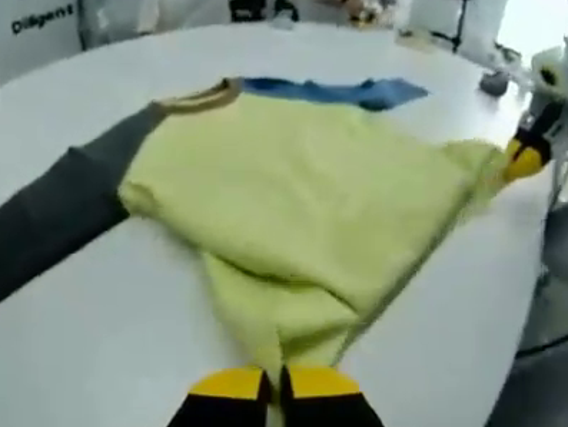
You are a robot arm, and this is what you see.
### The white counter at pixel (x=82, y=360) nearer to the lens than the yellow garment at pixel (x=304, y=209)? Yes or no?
yes

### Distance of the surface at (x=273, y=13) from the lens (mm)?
2275mm

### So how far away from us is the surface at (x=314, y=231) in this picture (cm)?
22.8cm

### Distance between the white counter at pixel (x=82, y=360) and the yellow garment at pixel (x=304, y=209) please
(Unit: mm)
197mm

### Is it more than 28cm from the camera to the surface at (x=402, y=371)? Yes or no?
no

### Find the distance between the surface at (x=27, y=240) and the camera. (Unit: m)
0.193m

